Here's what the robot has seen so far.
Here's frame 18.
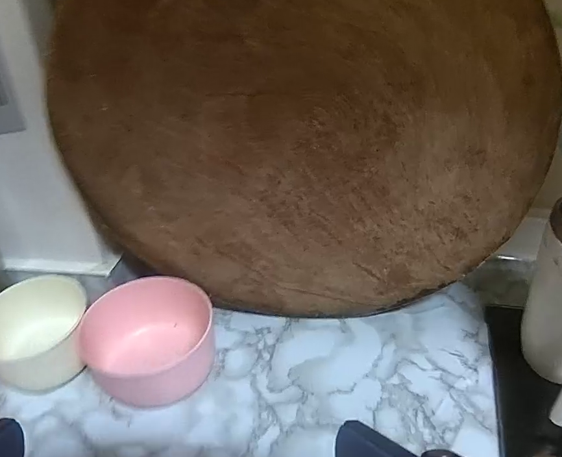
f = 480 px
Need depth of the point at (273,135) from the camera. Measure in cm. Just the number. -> 34.1
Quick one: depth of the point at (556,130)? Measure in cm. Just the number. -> 31.7
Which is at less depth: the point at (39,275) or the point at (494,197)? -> point at (494,197)
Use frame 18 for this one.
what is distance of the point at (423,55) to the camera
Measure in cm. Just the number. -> 29.9
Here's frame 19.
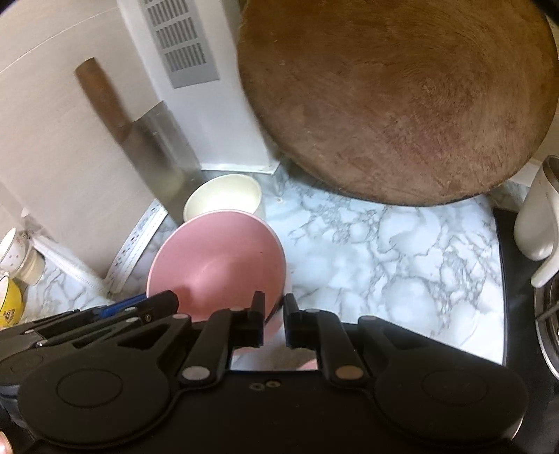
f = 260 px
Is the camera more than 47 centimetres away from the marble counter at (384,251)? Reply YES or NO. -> NO.
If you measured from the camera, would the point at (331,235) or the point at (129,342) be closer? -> point at (129,342)
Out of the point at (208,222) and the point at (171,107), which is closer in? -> point at (208,222)
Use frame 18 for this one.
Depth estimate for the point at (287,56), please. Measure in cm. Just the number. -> 30.7
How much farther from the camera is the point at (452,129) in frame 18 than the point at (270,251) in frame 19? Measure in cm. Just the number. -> 14.5
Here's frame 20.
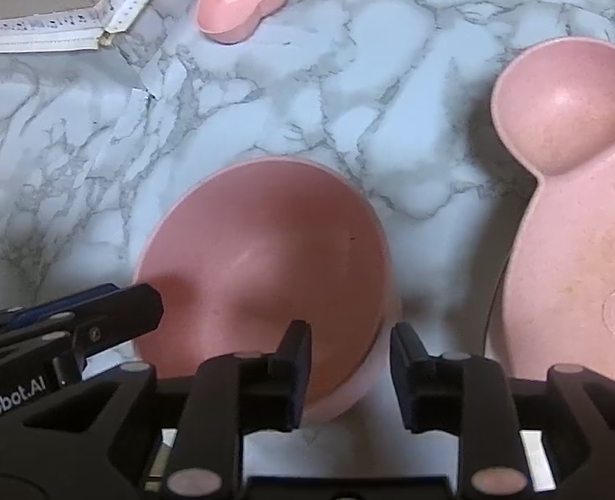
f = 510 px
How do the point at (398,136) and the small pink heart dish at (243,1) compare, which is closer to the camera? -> point at (398,136)
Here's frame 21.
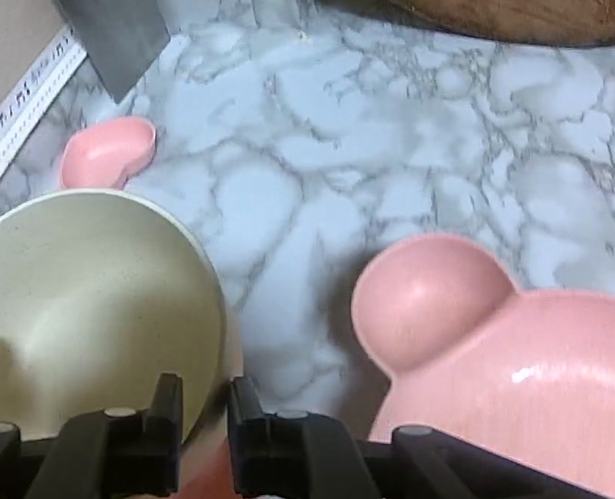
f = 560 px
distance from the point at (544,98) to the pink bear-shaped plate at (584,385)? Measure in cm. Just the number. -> 23.2
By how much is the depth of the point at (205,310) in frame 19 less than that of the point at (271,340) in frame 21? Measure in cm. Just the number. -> 11.6
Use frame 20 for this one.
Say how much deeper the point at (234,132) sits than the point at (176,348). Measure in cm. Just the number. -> 11.4
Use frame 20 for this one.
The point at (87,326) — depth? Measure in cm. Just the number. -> 16.1
